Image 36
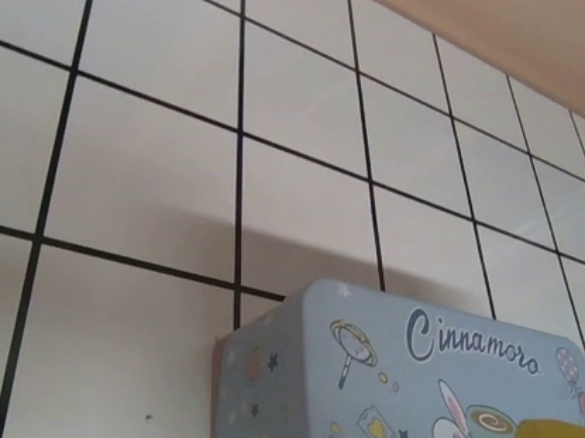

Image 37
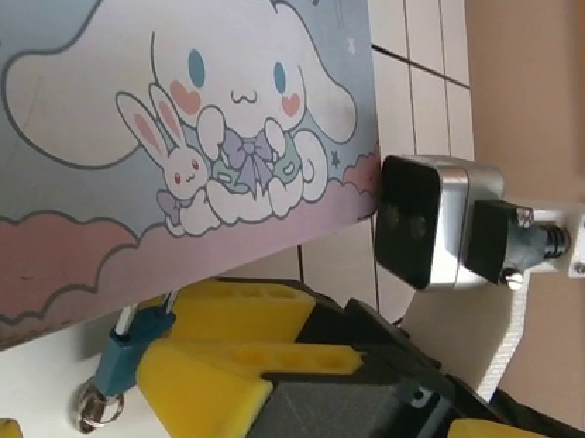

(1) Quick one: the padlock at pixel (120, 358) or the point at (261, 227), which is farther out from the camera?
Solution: the padlock at pixel (120, 358)
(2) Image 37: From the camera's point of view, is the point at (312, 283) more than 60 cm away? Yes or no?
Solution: no
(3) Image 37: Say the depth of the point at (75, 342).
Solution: approx. 17.7 cm
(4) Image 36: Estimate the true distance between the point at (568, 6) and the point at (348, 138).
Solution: approx. 31.5 cm
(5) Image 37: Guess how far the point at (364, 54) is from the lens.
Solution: approx. 19.9 cm
